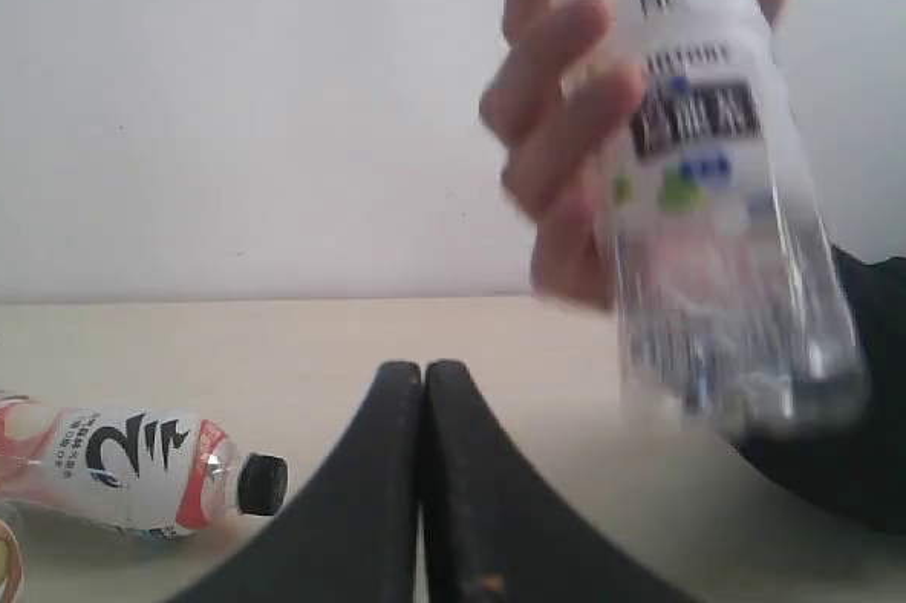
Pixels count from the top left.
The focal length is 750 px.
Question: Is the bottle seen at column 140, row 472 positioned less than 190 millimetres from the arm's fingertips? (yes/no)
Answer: No.

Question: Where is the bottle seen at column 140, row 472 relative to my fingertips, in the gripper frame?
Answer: 144 millimetres to the left, 195 millimetres down and 223 millimetres forward.

